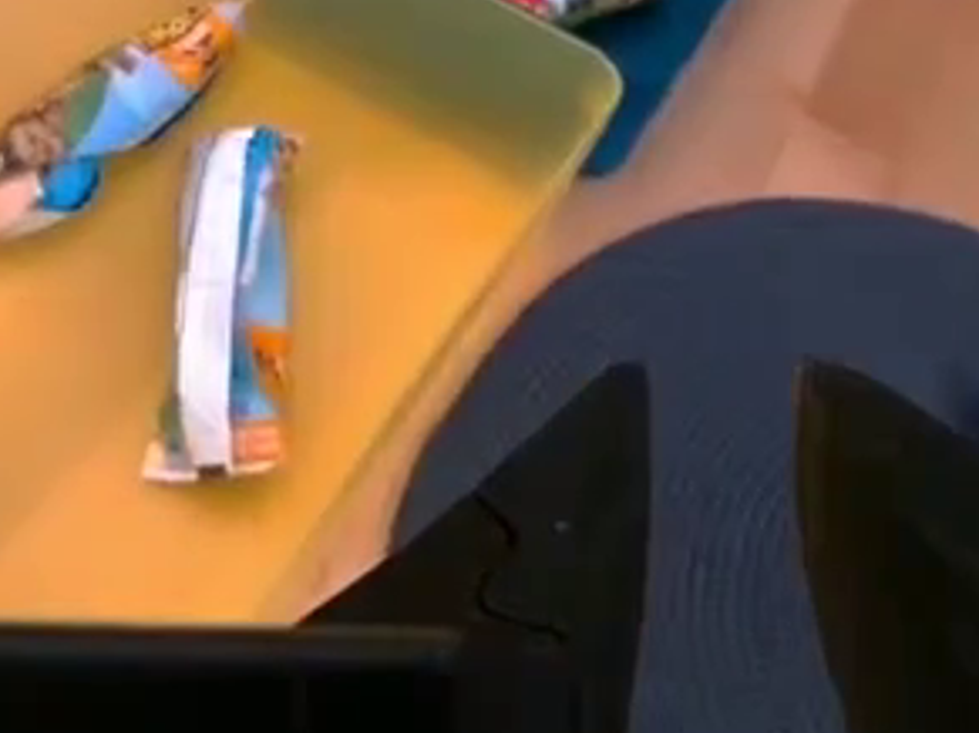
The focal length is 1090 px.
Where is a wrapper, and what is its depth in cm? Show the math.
Location: (109, 109)
Endpoints: (65, 81), (131, 148)
Size in the image = sqrt((131 - 65)**2 + (148 - 81)**2) = 94 px
Physical size ~ 2.9 cm
Distance from the camera = focal length * physical size / size in the image = 1090 * 2.9 / 94 = 33.6 cm
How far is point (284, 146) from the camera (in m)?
0.368
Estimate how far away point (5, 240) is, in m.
0.336
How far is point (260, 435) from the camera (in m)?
0.298
